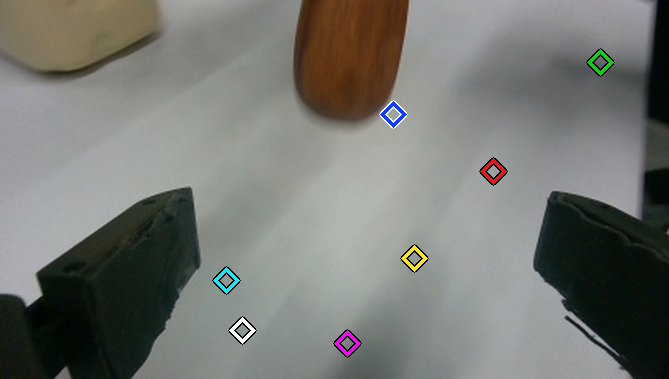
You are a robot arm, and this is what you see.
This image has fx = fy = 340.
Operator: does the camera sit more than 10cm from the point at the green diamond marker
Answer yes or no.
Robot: Yes.
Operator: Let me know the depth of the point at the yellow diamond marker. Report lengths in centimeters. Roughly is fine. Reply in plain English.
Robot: The depth is 16cm.
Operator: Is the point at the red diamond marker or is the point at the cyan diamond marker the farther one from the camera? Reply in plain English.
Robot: The point at the red diamond marker is the farther one.
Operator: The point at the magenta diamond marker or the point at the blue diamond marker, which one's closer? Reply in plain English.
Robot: The point at the magenta diamond marker is the nearer one.
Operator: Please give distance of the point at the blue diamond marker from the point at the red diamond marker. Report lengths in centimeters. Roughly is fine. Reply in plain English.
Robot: 7cm or so.
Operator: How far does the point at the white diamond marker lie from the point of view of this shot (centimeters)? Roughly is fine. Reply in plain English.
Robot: I'd say 13cm.
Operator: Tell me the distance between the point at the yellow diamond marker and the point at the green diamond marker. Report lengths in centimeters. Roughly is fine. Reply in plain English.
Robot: I'd say 27cm.
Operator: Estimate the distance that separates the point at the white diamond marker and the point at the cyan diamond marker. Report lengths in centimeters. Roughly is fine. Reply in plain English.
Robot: Just about 2cm.
